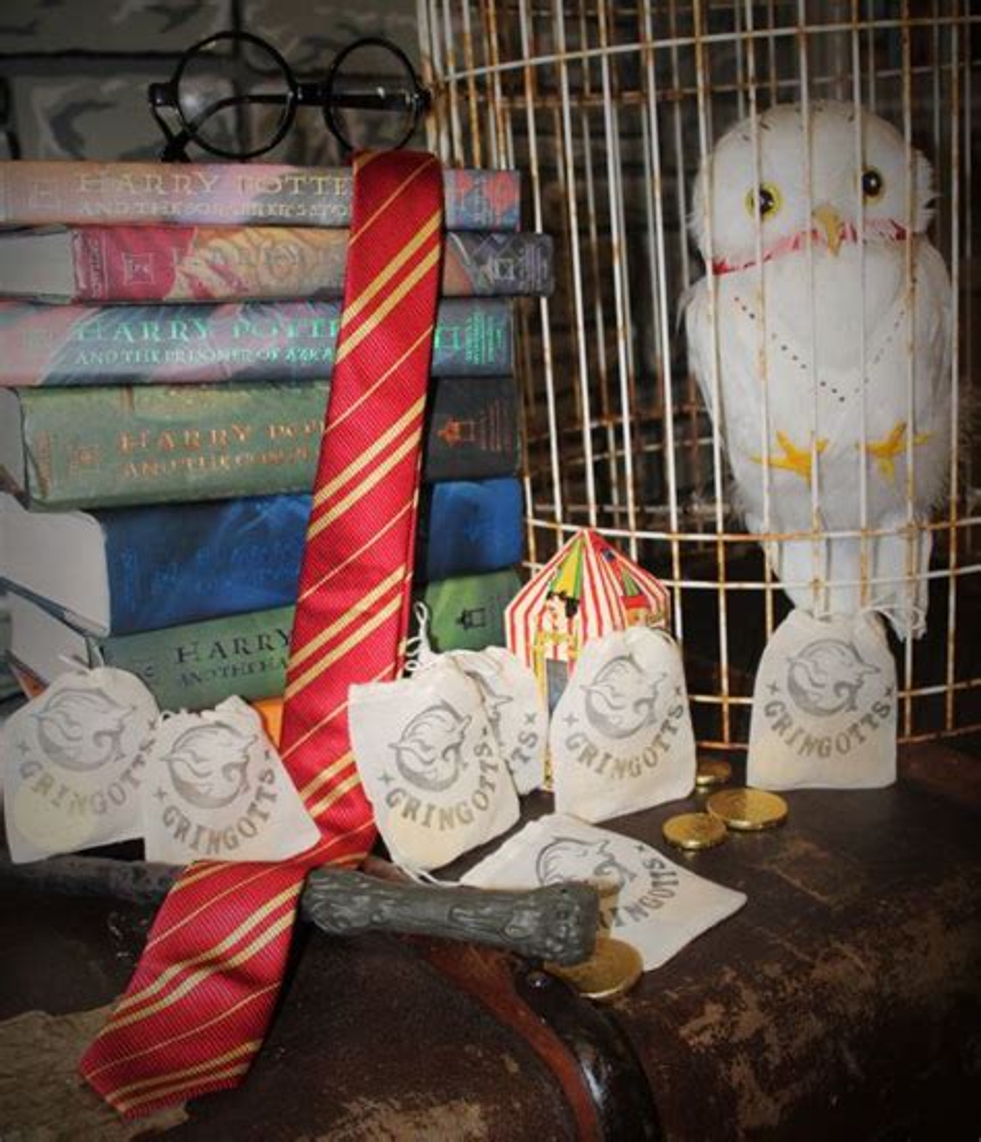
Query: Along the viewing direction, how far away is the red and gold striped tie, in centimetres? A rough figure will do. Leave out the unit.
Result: 78
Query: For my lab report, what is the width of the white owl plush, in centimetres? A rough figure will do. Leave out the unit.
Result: 11
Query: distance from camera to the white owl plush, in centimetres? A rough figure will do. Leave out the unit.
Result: 84
